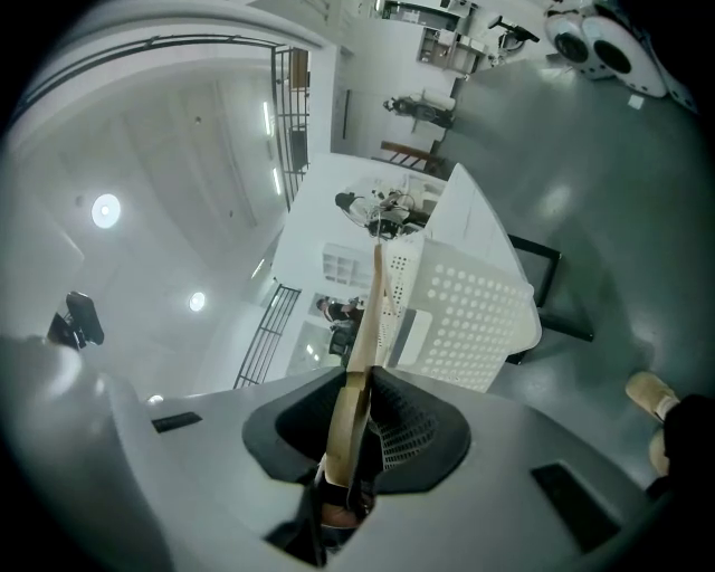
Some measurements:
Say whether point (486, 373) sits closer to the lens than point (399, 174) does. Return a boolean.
true
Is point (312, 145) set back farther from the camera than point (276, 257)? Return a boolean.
false
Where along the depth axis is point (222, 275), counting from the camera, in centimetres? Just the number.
460
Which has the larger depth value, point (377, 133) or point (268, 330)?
point (268, 330)
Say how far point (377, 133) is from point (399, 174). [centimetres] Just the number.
241
